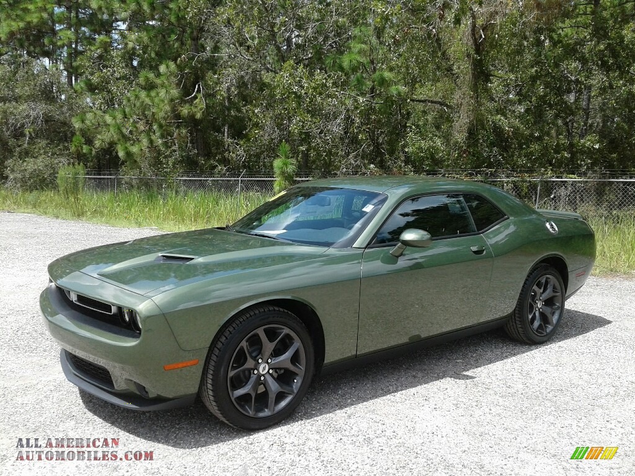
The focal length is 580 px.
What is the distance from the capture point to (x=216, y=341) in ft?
10.5

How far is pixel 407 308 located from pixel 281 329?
1.05 metres

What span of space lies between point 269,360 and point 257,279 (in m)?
0.48

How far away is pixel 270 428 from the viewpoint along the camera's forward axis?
3422mm

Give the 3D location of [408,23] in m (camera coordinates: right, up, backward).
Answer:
(2.63, 6.17, -16.58)

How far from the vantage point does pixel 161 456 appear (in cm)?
310

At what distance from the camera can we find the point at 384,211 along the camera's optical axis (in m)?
4.16

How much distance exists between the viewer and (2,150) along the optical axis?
85.5 ft

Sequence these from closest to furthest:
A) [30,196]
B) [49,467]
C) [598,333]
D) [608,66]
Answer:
[49,467] < [598,333] < [608,66] < [30,196]

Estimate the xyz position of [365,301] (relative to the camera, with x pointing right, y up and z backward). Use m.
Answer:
(0.32, -0.42, -3.79)

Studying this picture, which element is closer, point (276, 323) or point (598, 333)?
point (276, 323)

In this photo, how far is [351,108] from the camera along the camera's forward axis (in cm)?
1736

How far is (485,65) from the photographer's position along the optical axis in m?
16.2

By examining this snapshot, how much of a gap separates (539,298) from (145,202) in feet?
44.5

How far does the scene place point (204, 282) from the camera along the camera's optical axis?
10.5ft

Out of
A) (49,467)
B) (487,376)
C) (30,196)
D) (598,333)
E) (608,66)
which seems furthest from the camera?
(30,196)

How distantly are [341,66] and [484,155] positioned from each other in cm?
528

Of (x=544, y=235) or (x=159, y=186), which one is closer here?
(x=544, y=235)

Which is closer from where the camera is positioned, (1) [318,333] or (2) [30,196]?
(1) [318,333]

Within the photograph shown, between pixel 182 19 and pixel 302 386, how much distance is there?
22.5 metres

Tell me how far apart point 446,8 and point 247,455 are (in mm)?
15209

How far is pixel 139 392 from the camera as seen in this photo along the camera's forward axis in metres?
3.10

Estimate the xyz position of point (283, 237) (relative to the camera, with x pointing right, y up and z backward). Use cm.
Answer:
(-25, 0, -419)
